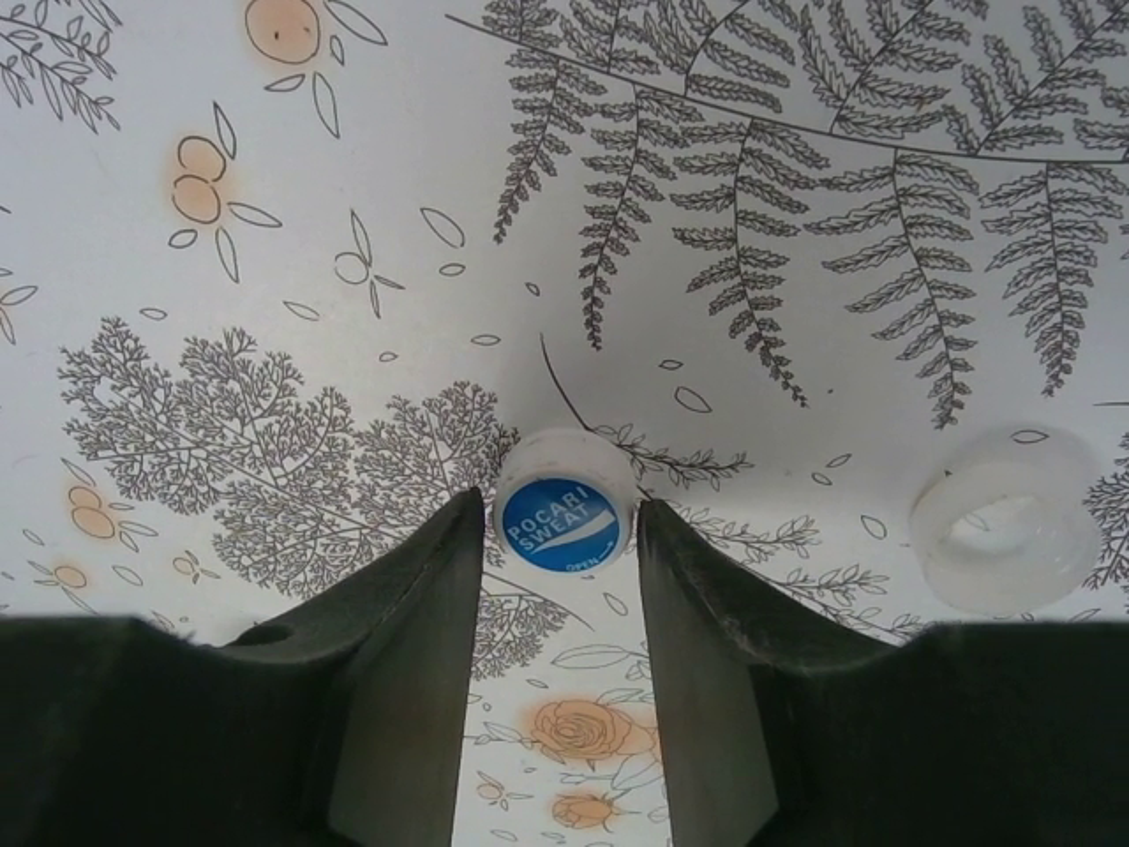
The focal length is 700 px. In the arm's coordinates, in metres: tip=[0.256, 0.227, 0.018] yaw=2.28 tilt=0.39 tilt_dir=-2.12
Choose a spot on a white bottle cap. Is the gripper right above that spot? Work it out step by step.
White bottle cap: at (567, 484)
Spot straight below the gripper: (559, 509)
Error right in the picture ≈ 0.003 m
Error up in the picture ≈ 0.012 m
Picture right, in the arm's axes = (cos(yaw), sin(yaw)) = (cos(2.28), sin(2.28)) = (-0.651, 0.759)
Picture up, in the arm's axes = (-sin(yaw), cos(yaw)) = (-0.759, -0.651)
Move = error right × picture right + error up × picture up = 0.003 × (-0.651, 0.759) + 0.012 × (-0.759, -0.651) = (-0.011, -0.006) m
New position = tip + move = (0.256, 0.227) + (-0.011, -0.006) = (0.245, 0.221) m
Distance to move = √((-0.011)² + (-0.006)²) = 0.013 m
Lined up (within 0.02 m)? 0.013 < 0.02, so yes
